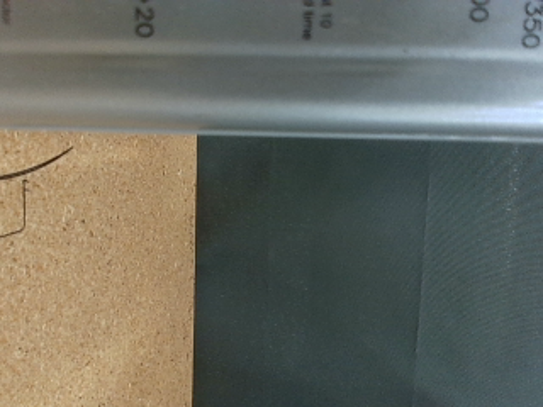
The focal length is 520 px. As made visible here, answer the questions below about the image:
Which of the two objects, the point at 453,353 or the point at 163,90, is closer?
the point at 163,90

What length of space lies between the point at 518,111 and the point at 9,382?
230 mm

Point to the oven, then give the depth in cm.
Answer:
(272, 77), 7.5 cm

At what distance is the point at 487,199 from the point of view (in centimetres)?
40.1

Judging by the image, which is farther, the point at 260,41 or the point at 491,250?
the point at 491,250

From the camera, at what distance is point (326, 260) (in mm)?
433

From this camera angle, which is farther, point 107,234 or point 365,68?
point 107,234

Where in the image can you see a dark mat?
(365,280)

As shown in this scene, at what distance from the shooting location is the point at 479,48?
0.242 ft

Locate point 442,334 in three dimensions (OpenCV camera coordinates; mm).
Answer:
(130, 107, 419)

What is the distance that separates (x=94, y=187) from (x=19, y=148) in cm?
6.4

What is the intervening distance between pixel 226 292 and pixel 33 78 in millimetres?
392

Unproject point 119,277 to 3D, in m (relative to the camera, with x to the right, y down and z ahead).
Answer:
(-0.098, 0.046, 0.319)

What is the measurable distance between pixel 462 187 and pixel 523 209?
47 millimetres

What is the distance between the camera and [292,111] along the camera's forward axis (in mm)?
76

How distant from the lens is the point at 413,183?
0.413 meters

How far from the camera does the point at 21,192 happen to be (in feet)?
0.740

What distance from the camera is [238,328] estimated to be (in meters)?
0.459

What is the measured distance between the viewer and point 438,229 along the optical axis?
0.410 meters
